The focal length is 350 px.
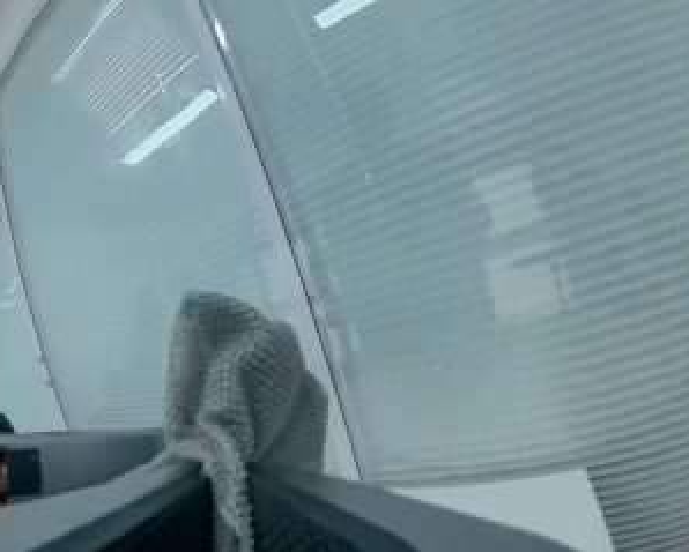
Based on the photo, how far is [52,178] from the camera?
77.2cm

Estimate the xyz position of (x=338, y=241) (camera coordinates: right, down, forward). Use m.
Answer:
(-0.008, -0.056, 0.578)

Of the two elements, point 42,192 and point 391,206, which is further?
point 42,192

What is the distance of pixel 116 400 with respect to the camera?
790 mm

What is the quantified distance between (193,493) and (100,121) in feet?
3.11

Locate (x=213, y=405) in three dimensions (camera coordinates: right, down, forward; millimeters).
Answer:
(-37, 39, 95)

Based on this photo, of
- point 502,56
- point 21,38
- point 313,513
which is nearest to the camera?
point 313,513

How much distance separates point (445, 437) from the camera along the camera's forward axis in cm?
56.4

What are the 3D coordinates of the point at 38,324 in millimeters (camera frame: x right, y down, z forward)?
(-1018, 168, 877)

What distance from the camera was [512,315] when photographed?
0.51 m

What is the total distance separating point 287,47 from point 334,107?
14.8 centimetres

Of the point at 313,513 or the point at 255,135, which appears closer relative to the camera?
the point at 313,513

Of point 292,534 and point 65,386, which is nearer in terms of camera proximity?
point 292,534

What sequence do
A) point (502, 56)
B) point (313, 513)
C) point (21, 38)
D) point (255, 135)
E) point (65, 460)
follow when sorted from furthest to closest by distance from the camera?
point (21, 38)
point (255, 135)
point (502, 56)
point (65, 460)
point (313, 513)

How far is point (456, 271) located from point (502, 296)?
0.07 meters

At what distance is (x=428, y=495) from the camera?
523 millimetres

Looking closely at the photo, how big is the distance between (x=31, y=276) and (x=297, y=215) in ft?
3.24

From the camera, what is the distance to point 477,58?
0.47 metres

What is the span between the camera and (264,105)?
0.58 meters

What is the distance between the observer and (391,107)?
522mm

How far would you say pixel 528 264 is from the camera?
0.50m

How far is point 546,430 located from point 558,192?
1.127 feet

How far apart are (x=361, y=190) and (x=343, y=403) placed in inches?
14.24
